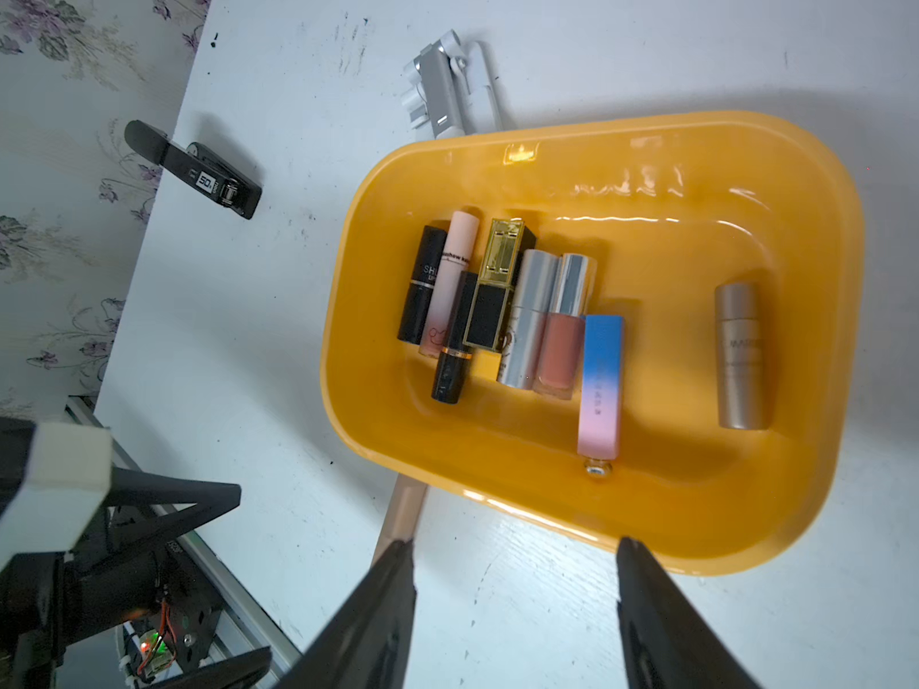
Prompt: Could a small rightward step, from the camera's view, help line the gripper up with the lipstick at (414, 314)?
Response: No

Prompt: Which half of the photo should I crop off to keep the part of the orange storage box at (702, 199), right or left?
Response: Left

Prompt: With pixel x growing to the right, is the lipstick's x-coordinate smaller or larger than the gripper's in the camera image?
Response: Smaller

